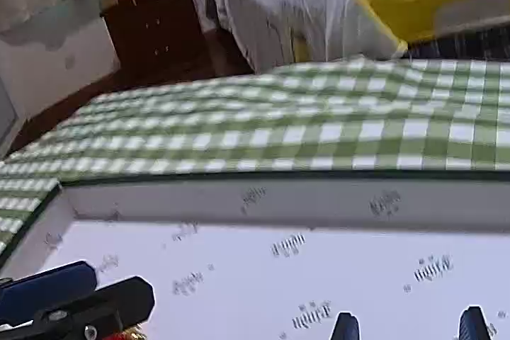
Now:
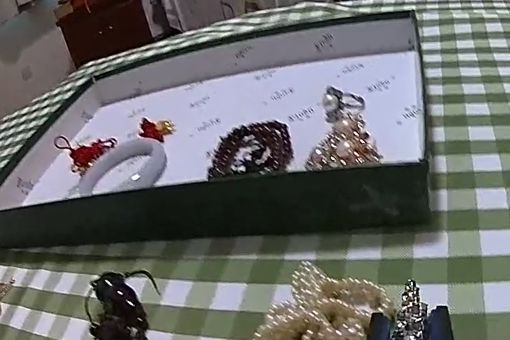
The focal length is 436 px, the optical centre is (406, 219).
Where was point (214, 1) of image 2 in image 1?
[260, 18]
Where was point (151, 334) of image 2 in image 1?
out of view
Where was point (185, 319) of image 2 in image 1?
out of view
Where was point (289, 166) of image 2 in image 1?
out of view
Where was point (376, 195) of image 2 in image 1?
out of view
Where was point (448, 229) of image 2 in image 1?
out of view
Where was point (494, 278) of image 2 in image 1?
out of view
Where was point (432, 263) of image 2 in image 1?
out of view
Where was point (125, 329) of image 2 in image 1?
out of view
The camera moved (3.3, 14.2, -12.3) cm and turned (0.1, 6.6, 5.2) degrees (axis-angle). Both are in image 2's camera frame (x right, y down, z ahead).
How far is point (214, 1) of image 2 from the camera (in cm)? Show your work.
Same point in image 1: (260, 18)
Lens distortion: too large to triangulate
Estimated depth ~ 89.8 cm
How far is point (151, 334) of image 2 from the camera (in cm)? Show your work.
Same point in image 1: out of view, so can't triangulate
Estimated depth ~ 16.2 cm
